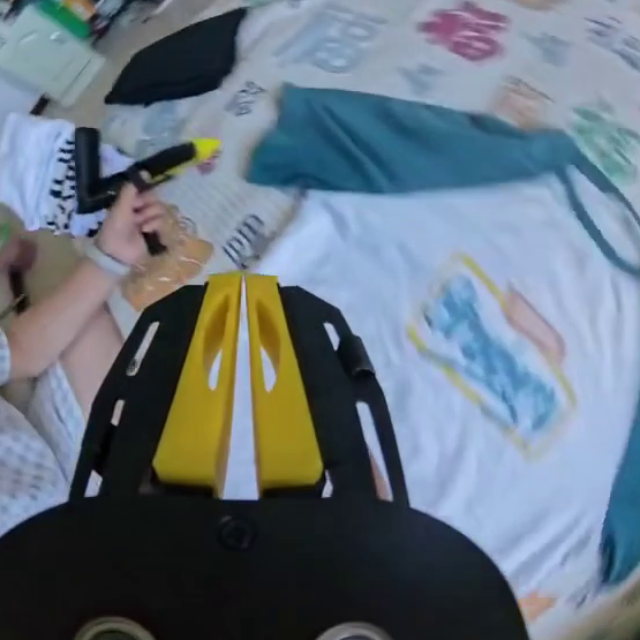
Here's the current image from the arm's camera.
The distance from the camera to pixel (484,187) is 24.9 centimetres.
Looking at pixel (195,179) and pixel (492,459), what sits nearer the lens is pixel (492,459).
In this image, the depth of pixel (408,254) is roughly 26.1 centimetres.
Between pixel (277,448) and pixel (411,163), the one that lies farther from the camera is pixel (411,163).
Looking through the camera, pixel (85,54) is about 137.4 centimetres away.
